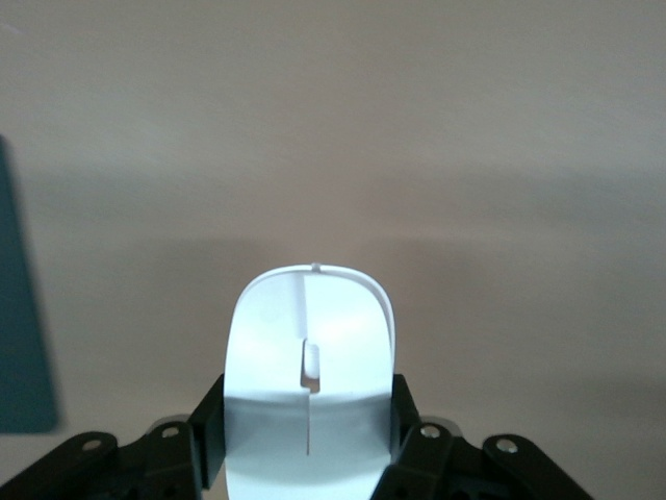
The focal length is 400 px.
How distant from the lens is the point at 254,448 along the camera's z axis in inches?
5.20

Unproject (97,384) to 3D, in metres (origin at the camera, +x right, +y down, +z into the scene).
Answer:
(-0.164, 0.089, 0.274)

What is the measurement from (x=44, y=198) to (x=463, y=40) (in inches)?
10.60

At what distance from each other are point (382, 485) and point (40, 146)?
27.2cm

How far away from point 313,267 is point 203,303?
0.499 ft

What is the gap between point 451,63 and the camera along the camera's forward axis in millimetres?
228

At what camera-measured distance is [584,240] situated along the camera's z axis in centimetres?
24.7

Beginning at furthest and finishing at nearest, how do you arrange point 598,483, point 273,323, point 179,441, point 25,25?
point 598,483 → point 25,25 → point 273,323 → point 179,441

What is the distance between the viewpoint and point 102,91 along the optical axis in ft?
0.774

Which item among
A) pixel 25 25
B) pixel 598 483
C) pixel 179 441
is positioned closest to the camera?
pixel 179 441

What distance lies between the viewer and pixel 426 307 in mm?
258

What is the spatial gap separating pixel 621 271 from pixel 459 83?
154 mm

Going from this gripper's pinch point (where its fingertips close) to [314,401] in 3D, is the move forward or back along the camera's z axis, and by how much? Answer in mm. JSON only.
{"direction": "back", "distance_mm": 35}

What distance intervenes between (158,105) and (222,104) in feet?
0.125

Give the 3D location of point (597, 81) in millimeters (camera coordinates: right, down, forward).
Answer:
(149, -99, 228)

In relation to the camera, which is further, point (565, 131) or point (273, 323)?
point (565, 131)

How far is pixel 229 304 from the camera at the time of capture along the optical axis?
0.855 feet

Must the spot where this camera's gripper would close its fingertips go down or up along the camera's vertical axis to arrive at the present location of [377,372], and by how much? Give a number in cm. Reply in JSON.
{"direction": "up", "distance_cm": 2.4}

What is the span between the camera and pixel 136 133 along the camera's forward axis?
9.46 inches

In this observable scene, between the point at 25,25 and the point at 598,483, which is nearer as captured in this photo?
the point at 25,25

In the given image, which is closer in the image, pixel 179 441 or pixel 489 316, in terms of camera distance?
pixel 179 441

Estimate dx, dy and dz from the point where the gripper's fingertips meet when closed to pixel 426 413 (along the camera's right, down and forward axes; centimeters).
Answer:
(7.1, 4.5, 10.8)

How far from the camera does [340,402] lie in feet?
0.428

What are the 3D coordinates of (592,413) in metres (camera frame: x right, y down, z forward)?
(0.173, 0.107, 0.269)

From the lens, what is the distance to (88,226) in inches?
9.94

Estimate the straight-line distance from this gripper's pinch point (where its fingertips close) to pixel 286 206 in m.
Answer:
0.125

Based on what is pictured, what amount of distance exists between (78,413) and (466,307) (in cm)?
27.5
